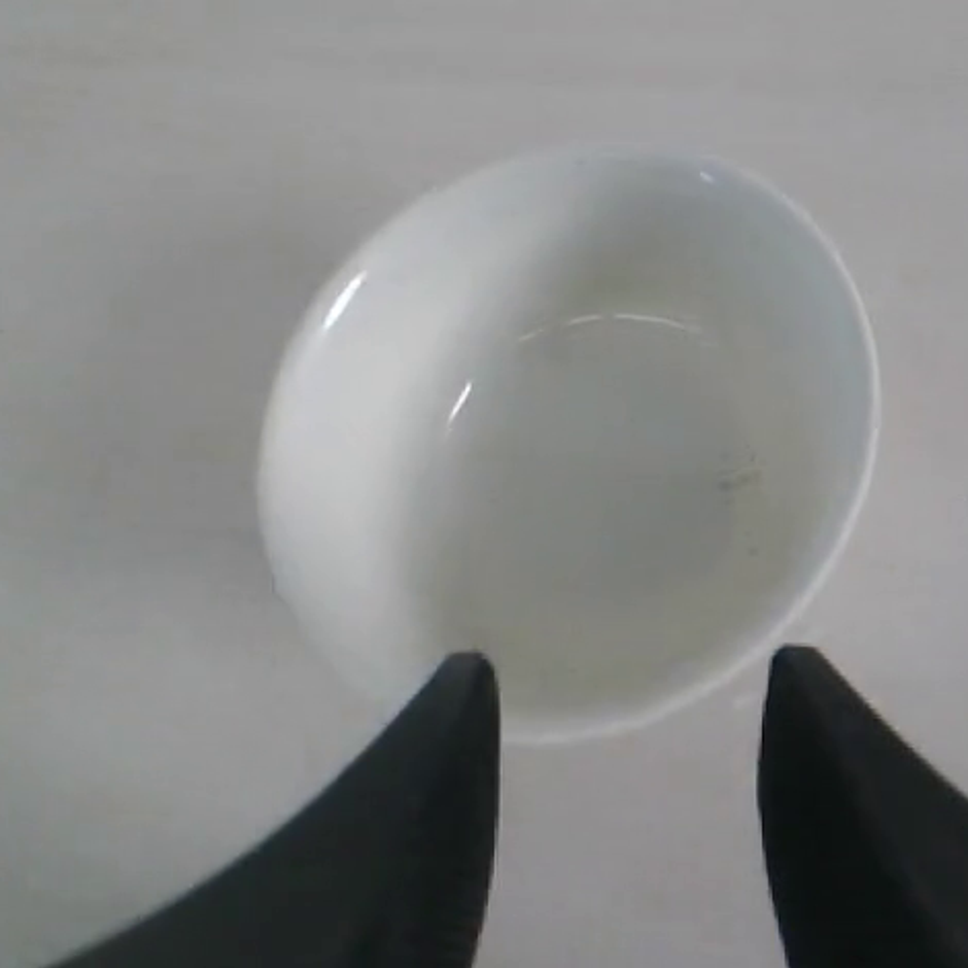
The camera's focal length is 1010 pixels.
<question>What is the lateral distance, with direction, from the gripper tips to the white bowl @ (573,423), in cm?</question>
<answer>1.3 centimeters to the left.</answer>
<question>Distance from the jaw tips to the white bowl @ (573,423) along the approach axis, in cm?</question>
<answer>14.6 centimeters.</answer>
